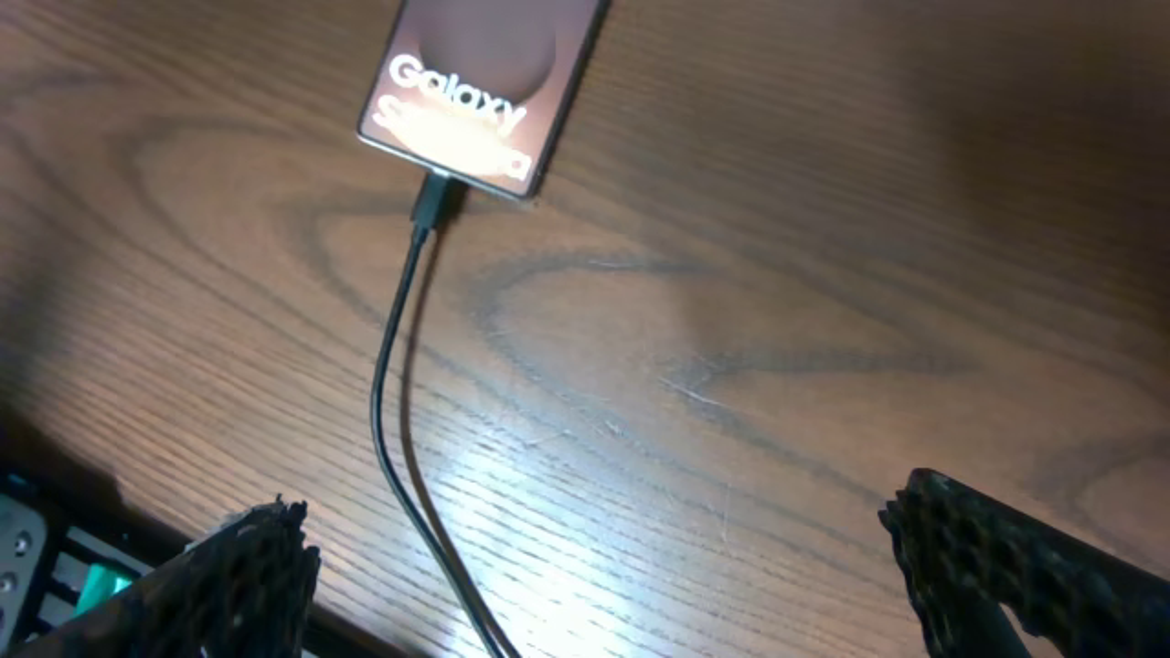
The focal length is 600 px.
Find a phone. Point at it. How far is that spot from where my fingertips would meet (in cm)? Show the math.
Where the fingertips would meet: at (577, 543), depth ≈ 9.5 cm
Phone: at (468, 101), depth ≈ 25.8 cm
Forward = object depth - fingertip depth = 25.8 - 9.5 = 16.3 cm
Right of the fingertips ≈ -4.8 cm
Down from the fingertips ≈ -13.3 cm
Distance = √(forward² + right² + down²) = √(16.3² + (-4.8)² + (-13.3)²) = 21.6 cm
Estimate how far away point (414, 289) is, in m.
0.265
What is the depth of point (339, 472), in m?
0.268
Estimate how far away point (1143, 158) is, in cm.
21.7
